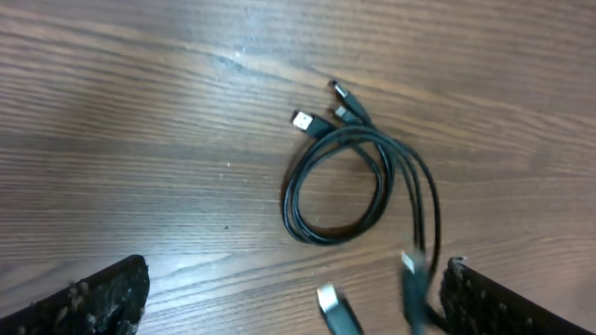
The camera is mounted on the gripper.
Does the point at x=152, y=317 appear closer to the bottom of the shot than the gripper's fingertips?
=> yes
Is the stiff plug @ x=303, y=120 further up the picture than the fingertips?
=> yes
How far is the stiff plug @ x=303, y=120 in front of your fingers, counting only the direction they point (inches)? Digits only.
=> 6
